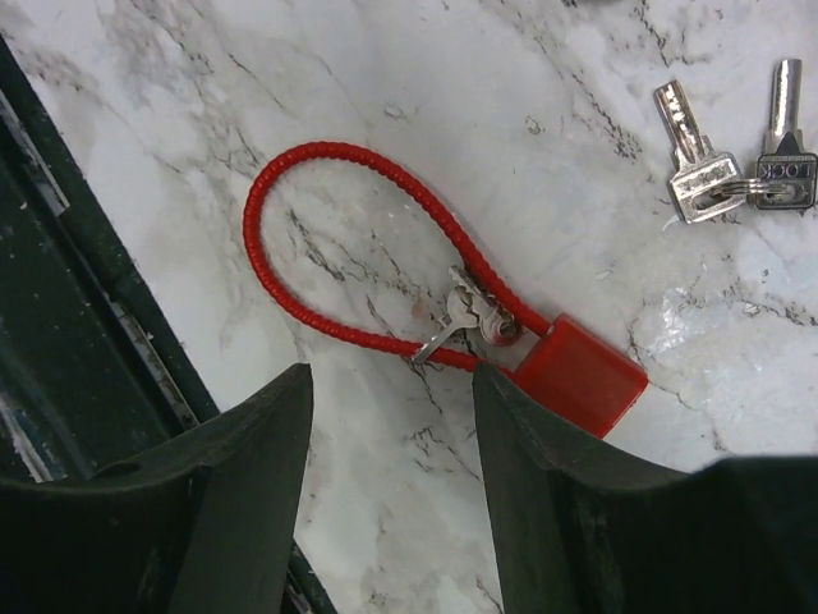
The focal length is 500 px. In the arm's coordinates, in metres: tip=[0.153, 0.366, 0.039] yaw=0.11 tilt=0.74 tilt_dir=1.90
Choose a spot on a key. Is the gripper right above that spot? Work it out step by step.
Key: at (706, 169)
Spot straight below the gripper: (405, 360)
Gap right in the image ≈ 0.089 m
Gap up in the image ≈ 0.060 m
Image right, in the arm's axes = (cos(yaw), sin(yaw)) = (cos(0.11), sin(0.11)) = (0.994, 0.110)
Image up, in the arm's axes = (-sin(yaw), cos(yaw)) = (-0.110, 0.994)
Move = gap right × image right + gap up × image up = 0.089 × (0.994, 0.110) + 0.060 × (-0.110, 0.994) = (0.082, 0.069) m
New position = tip + move = (0.153, 0.366) + (0.082, 0.069) = (0.235, 0.435) m
Length of the move = √(0.082² + 0.069²) = 0.107 m
Lined up (within 0.02 m)? 0.107 ≥ 0.02, so no
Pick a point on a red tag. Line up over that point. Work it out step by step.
Red tag: at (580, 377)
Spot straight below the gripper: (405, 360)
Gap right in the image ≈ 0.055 m
Gap up in the image ≈ 0.000 m
Image right, in the arm's axes = (cos(yaw), sin(yaw)) = (cos(0.11), sin(0.11)) = (0.994, 0.110)
Image up, in the arm's axes = (-sin(yaw), cos(yaw)) = (-0.110, 0.994)
Move = gap right × image right + gap up × image up = 0.055 × (0.994, 0.110) + 0.000 × (-0.110, 0.994) = (0.055, 0.006) m
New position = tip + move = (0.153, 0.366) + (0.055, 0.006) = (0.208, 0.372) m
Length of the move = √(0.055² + 0.006²) = 0.055 m
Lined up to begin with (within 0.02 m)? 0.055 ≥ 0.02, so no
